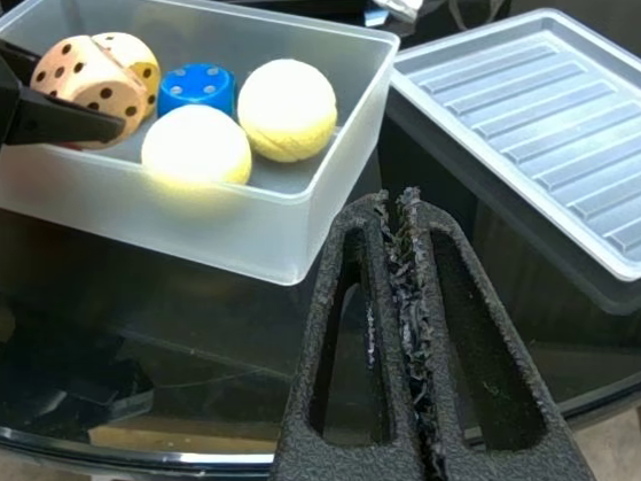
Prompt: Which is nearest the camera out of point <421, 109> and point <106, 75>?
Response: Point <106, 75>.

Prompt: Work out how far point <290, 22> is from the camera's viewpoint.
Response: 48.3 cm.

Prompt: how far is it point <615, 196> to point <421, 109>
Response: 14.3 cm.

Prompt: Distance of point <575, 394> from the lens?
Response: 37.1 cm.

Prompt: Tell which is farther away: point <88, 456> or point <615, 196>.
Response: Point <615, 196>.

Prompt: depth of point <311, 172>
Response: 47.1 cm.

